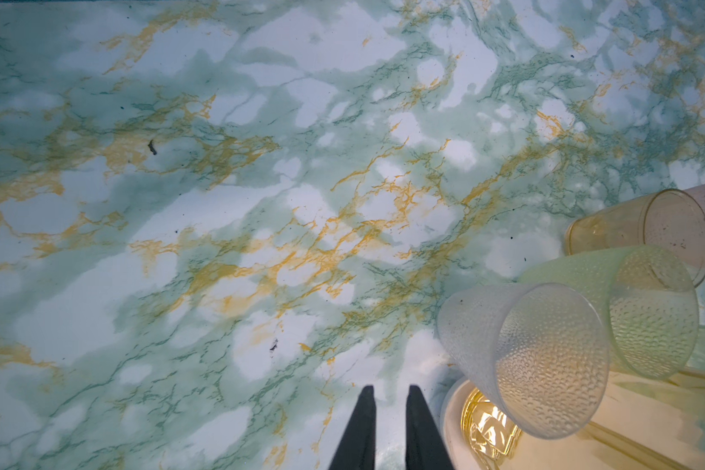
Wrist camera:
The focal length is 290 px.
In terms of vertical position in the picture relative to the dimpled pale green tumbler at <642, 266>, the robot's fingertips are further down.
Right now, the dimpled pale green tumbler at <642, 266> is 19.2 cm from the gripper tips.
